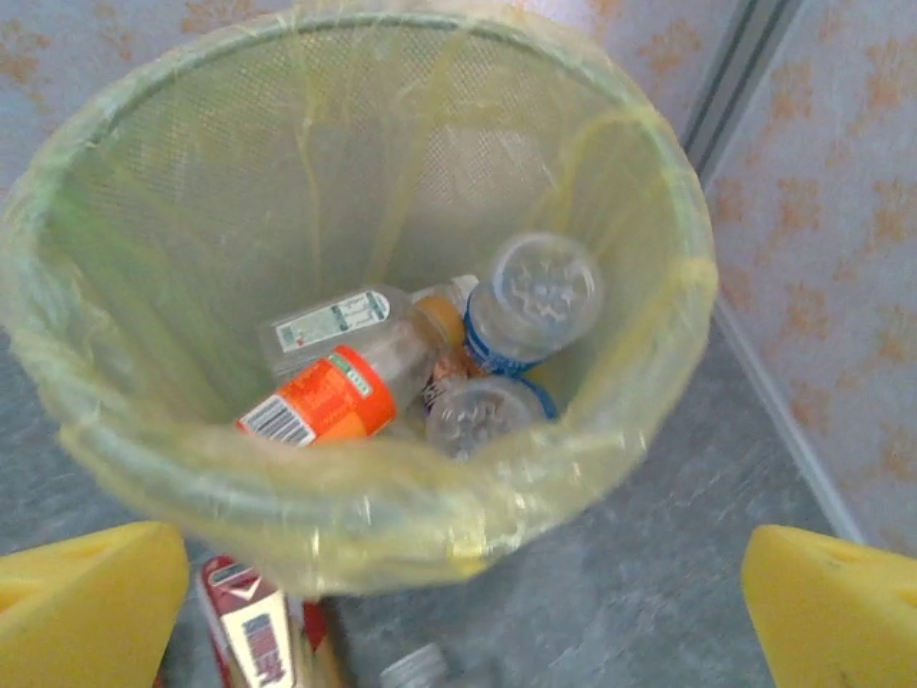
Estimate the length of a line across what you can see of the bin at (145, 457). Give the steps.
Actual size ≈ 25.4 cm
Edges: (69, 451), (666, 123)
Size in the image = √((666 - 69)² + (451 - 123)²) = 681 px
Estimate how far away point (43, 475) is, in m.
0.439
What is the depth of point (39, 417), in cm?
46.4
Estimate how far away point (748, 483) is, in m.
0.451
